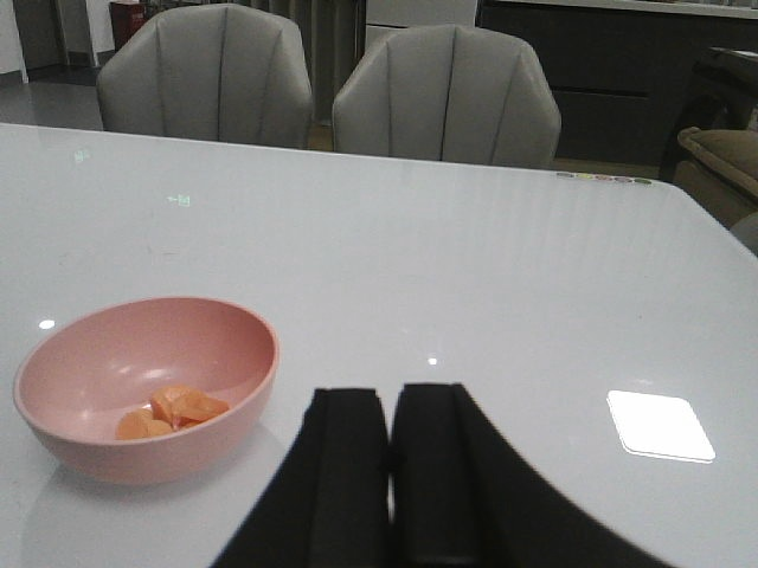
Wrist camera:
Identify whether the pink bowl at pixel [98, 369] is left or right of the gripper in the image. left
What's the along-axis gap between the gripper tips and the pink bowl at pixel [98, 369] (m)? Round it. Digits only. 0.20
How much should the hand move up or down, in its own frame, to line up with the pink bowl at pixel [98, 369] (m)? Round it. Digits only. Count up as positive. -0.11
